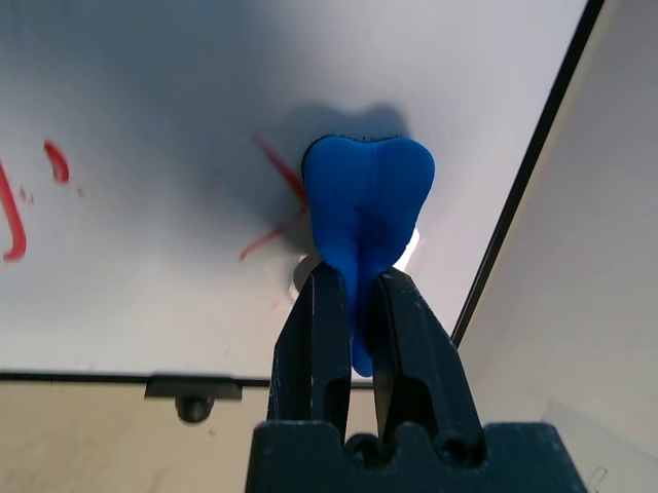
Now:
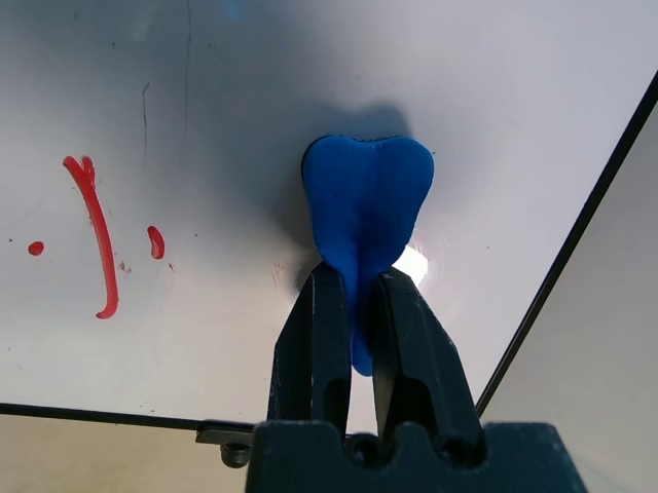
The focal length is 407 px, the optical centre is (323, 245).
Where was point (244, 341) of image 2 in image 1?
[182, 278]
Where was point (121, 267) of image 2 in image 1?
[25, 198]
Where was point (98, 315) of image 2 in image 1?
[5, 258]
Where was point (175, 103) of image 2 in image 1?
out of view
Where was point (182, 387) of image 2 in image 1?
[122, 338]
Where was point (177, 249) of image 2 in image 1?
[86, 171]
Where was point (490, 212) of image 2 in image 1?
[441, 103]
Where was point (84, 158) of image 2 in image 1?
out of view
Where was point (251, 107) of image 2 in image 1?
out of view
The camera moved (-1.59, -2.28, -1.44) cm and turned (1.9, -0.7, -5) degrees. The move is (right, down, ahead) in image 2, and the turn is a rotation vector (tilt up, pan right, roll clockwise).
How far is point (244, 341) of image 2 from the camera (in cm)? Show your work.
Match in image 1: (182, 278)
Lens distortion: small
With the camera's turn undone = (182, 278) rotated by (-1.9, 0.7, 5) degrees = (184, 279)
Disparity in y = 279 - 341 = -62 px
Pixels from centre = 279 - 245 = 34 px
Depth = (focal length × move down - pixels from centre × move ahead) / disparity = (407 × (-2.28) - 34 × (-1.44)) / (-62) = (-927.96 - (-48.96)) / (-62) = -879 / (-62) = 14.2 cm
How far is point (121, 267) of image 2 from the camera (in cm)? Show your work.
Match in image 1: (25, 198)
Lens distortion: small
With the camera's turn undone = (25, 198) rotated by (-1.9, 0.7, 5) degrees = (38, 187)
Disparity in x = 38 - 121 = -83 px
Pixels from centre = 38 - 323 = -285 px
Depth = (focal length × move right - pixels from centre × move ahead) / disparity = (407 × (-1.59) - (-285) × (-1.44)) / (-83) = (-647.13 - 410.4) / (-83) = -1057.53 / (-83) = 12.7 cm
